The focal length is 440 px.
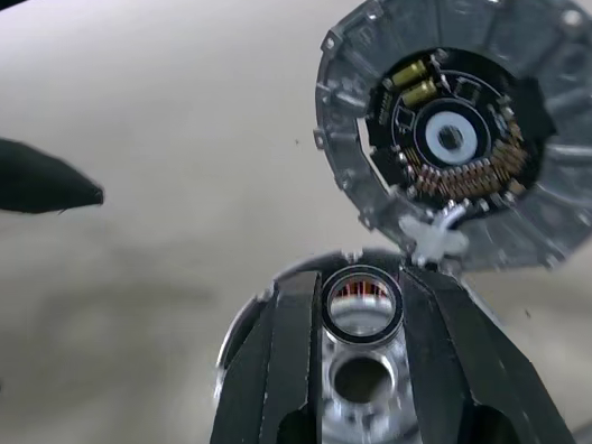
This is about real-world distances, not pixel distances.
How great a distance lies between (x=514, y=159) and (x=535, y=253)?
0.029 meters

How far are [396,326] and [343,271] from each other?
2.4cm

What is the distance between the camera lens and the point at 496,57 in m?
0.104

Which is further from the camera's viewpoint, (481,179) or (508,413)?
(481,179)

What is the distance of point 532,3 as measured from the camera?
3.63 inches

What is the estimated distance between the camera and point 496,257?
0.133m

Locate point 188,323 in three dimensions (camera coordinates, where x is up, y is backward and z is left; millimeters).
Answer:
(-43, -188, 45)

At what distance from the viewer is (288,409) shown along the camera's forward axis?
60 millimetres

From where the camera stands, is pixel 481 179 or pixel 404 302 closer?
pixel 404 302

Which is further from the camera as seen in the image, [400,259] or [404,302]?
[400,259]

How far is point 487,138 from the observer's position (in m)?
0.120

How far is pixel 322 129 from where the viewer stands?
5.79 inches

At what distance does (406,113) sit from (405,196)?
0.028 m

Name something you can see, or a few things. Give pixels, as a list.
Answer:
- small dark-edged metal ring (360, 305)
- housing (359, 381)

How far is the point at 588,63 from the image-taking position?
0.092 metres

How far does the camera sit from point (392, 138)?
139 millimetres

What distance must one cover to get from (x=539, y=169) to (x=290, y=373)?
8.8cm

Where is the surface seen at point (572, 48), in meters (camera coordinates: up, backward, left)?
(0.037, -0.093, -0.059)
